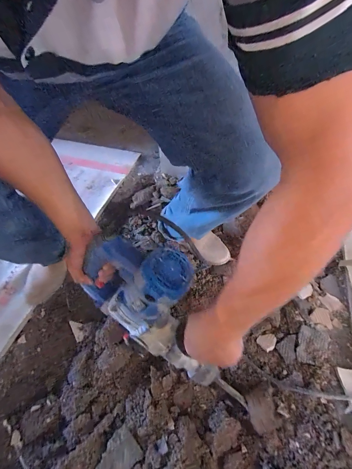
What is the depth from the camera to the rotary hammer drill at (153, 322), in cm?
41.7
